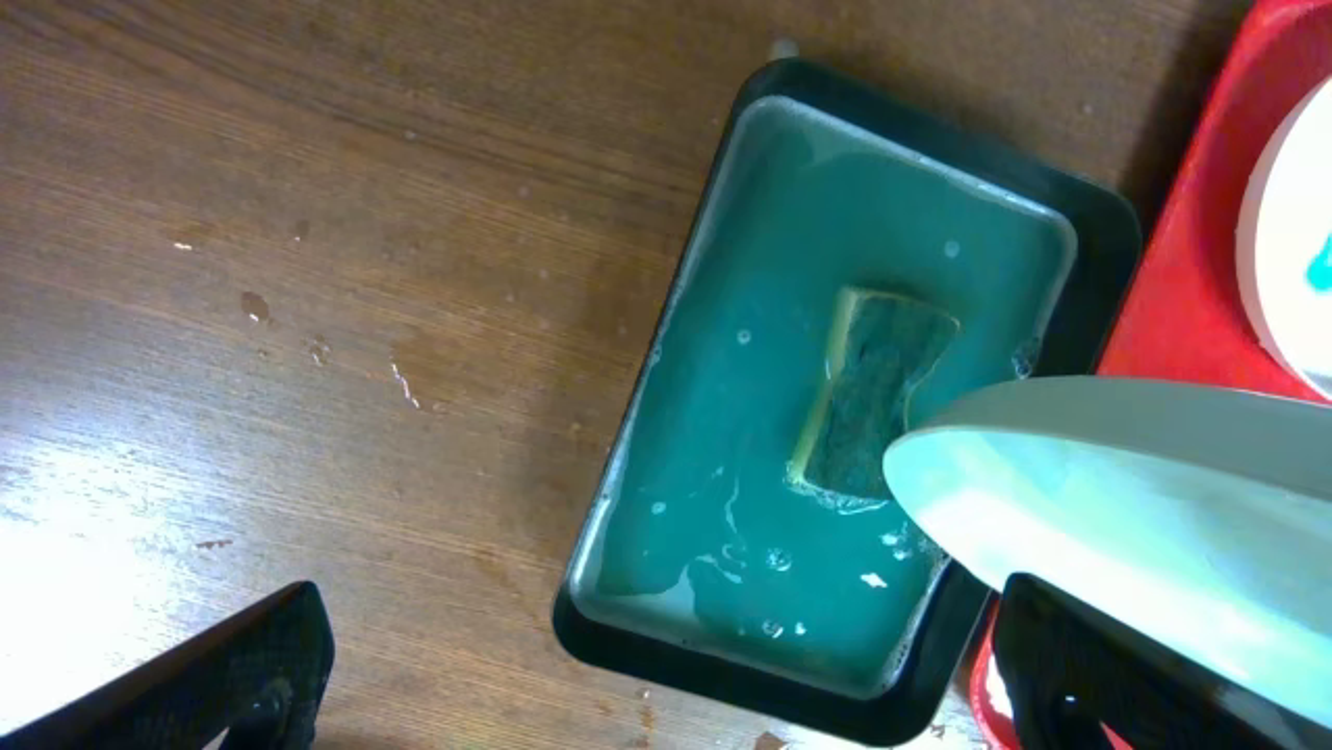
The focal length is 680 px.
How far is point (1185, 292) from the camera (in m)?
0.34
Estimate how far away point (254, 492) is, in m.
0.32
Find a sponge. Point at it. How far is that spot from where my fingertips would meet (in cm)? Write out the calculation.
Where the fingertips would meet: at (662, 616), depth ≈ 9.5 cm
Sponge: at (871, 396), depth ≈ 31.1 cm
Ahead = object depth − fingertip depth = 31.1 − 9.5 = 21.6 cm
Right of the fingertips ≈ 9.4 cm
Down from the fingertips ≈ -2.5 cm
Total distance = √(ahead² + right² + down²) = √(21.6² + 9.4² + (-2.5)²) = 23.7 cm
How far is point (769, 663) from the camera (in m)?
0.34
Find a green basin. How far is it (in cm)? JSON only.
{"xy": [687, 357], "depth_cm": 31.6}
